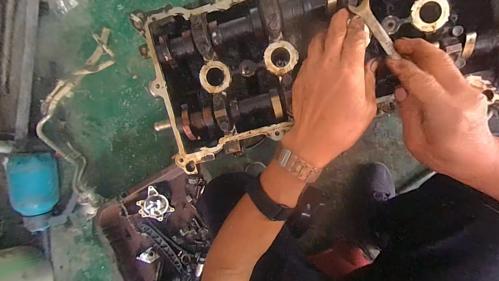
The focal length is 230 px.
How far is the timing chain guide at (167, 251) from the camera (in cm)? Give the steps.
Opposite edges: (142, 223), (190, 273)
Real span ≈ 23.9 cm
Apparent span = √((190 - 142)² + (273 - 223)²) = 69 px
Depth = focal length × real span / apparent span = 230 × 23.9 / 69 = 79.7 cm
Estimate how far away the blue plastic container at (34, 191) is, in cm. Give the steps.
Opposite edges: (31, 153), (31, 232)
Real span ≈ 27.4 cm
Apparent span = 232 - 153 = 79 px
Depth = focal length × real span / apparent span = 230 × 27.4 / 79 = 79.8 cm
